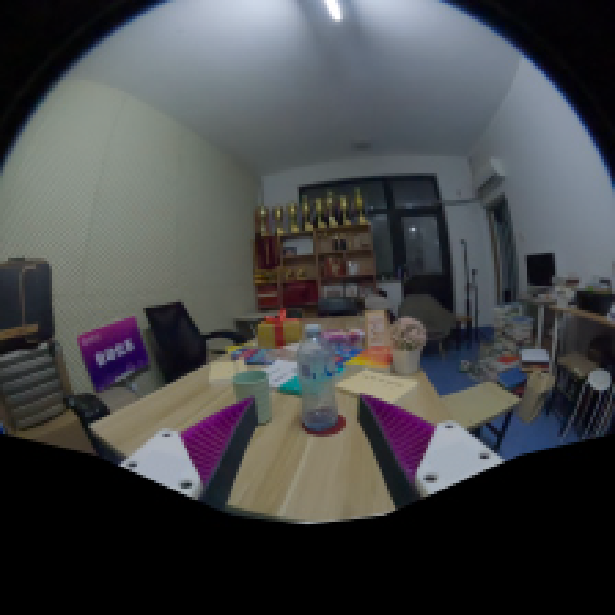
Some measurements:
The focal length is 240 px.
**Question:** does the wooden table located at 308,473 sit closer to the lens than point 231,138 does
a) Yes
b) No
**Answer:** a) Yes

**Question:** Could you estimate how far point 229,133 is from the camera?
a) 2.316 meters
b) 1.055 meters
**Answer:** a) 2.316 meters

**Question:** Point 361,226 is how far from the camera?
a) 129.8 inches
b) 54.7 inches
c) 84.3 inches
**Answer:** a) 129.8 inches

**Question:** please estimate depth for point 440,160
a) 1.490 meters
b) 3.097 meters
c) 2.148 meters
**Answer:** b) 3.097 meters

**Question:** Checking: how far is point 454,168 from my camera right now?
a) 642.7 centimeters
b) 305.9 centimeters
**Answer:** b) 305.9 centimeters

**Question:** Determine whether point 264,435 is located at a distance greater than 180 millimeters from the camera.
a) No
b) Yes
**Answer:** b) Yes

